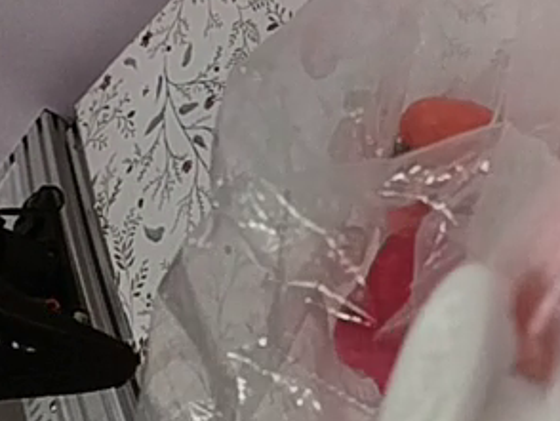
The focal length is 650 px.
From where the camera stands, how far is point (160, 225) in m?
0.518

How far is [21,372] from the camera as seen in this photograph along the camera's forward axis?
6.75 inches

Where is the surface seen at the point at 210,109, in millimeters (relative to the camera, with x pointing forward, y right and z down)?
(529, -58, -82)

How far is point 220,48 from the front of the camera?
0.551m

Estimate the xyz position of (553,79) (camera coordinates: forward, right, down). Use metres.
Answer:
(0.344, 0.155, -0.077)

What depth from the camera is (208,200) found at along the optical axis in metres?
0.491

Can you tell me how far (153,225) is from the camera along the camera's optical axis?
0.524 meters

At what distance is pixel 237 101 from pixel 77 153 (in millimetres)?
241

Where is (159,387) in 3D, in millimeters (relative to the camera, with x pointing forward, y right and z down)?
(450, -89, 124)

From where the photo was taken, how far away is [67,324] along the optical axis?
158 millimetres

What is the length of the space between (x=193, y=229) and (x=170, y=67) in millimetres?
179

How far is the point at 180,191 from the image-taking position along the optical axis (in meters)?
0.517

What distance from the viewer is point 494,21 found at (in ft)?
1.245

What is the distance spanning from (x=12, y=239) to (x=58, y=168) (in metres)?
0.128

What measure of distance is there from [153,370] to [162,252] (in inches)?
3.67

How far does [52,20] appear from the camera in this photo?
25.91 inches
